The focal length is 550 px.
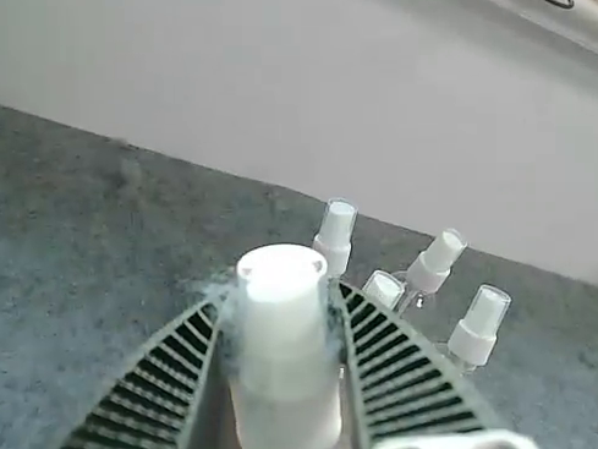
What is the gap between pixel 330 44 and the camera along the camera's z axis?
470 mm

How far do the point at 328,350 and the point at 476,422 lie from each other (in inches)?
1.57

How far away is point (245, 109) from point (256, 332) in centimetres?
40.7

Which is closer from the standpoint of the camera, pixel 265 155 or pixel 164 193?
pixel 164 193

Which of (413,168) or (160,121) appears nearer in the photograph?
(160,121)

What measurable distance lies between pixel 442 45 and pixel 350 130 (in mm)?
107

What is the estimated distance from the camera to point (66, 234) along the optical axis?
39.9 cm

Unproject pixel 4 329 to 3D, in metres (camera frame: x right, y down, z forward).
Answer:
(-0.177, 0.063, 0.327)

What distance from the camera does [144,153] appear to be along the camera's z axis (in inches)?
19.90

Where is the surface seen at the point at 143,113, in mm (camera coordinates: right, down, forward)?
(-139, -100, 491)

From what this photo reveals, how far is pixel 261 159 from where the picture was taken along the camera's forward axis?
1.748 ft

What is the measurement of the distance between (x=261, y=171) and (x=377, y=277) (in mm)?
290

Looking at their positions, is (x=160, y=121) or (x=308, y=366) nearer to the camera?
(x=308, y=366)

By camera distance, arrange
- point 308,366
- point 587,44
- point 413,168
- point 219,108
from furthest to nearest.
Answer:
point 413,168 > point 219,108 > point 587,44 > point 308,366

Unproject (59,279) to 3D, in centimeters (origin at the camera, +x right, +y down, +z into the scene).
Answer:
(-16.2, 3.7, 36.9)

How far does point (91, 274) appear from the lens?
38.2cm

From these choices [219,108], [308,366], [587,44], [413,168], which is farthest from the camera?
[413,168]

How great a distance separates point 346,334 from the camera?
0.369 ft

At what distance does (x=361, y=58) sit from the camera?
480mm

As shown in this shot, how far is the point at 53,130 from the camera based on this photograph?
47.6cm

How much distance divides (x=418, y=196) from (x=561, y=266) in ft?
0.709

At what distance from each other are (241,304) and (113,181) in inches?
14.85

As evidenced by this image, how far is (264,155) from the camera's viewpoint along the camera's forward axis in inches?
20.91
